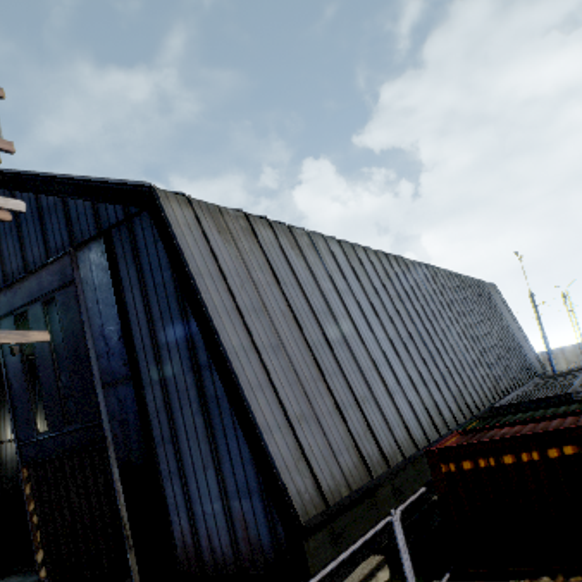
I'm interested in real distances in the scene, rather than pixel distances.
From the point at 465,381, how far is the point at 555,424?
1722 centimetres

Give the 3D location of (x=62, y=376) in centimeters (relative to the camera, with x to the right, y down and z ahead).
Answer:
(-738, 281, 1736)

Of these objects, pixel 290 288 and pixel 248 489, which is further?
pixel 290 288

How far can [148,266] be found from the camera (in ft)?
51.3

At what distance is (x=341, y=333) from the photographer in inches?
788

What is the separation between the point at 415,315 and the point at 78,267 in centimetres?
1761

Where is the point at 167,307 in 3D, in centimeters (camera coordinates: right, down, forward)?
(-344, 51, 1521)

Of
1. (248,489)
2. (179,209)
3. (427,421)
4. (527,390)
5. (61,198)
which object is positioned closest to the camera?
(248,489)

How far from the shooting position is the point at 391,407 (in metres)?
20.1

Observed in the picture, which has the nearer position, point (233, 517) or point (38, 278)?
point (233, 517)

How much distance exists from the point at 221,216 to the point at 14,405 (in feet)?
31.7

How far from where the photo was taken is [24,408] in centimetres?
1808

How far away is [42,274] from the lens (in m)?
17.8

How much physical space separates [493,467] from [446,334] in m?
20.1

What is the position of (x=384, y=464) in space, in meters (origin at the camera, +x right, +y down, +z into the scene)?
(2.97, 5.58, 17.32)

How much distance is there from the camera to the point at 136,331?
51.8 ft

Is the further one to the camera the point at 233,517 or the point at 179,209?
the point at 179,209

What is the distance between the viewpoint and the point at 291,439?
45.9 feet

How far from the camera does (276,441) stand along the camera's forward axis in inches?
529

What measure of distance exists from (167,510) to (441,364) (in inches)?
679

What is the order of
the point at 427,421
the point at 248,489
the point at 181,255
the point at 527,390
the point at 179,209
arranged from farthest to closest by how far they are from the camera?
1. the point at 527,390
2. the point at 427,421
3. the point at 179,209
4. the point at 181,255
5. the point at 248,489

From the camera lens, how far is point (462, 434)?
14630 millimetres

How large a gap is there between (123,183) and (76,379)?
621 cm
